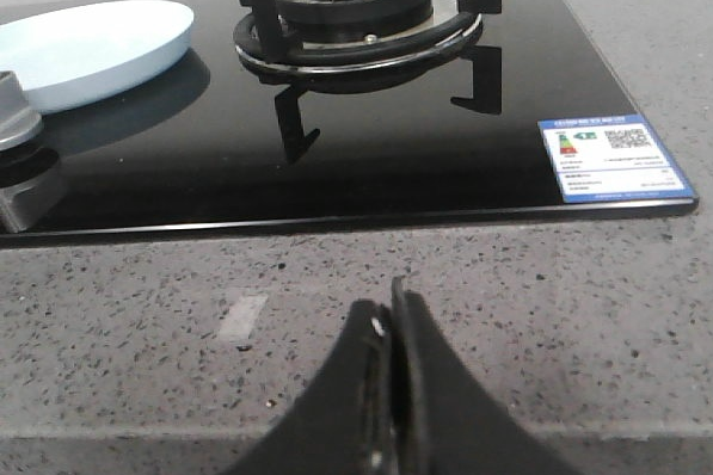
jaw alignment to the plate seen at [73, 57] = 22.7 cm left, then 0.4 cm up
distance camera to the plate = 43.0 cm
